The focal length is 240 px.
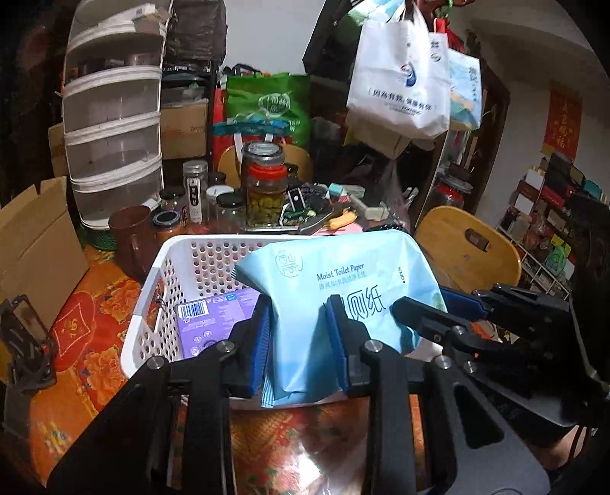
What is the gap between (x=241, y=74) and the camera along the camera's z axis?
0.92 meters

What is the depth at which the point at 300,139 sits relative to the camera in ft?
3.14

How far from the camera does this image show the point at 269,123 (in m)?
0.86

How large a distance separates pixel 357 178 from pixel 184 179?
710mm

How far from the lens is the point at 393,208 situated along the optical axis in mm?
834

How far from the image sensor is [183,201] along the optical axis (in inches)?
17.93

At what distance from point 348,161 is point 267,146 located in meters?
0.61

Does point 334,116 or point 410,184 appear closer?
point 410,184

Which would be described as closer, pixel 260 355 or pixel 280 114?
pixel 260 355

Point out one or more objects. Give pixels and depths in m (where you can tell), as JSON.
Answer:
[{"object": "purple pack", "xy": [214, 320], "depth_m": 0.239}, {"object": "white perforated basket", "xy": [152, 274], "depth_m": 0.223}, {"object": "cardboard box", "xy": [34, 243]}, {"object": "brown cup", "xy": [131, 239], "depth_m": 0.314}, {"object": "wooden chair", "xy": [473, 248], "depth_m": 0.614}]

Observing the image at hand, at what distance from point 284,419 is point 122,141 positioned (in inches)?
20.65

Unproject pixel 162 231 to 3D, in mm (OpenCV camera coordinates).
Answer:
(-262, -17, 395)

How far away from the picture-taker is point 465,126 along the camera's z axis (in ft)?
1.98

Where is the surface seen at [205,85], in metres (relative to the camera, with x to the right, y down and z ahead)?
(-0.343, -0.568, 0.670)

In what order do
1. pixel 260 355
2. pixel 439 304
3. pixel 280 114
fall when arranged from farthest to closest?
pixel 280 114 > pixel 439 304 > pixel 260 355

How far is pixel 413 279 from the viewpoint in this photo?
0.495 ft

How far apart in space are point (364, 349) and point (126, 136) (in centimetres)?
49.4

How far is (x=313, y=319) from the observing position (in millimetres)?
118
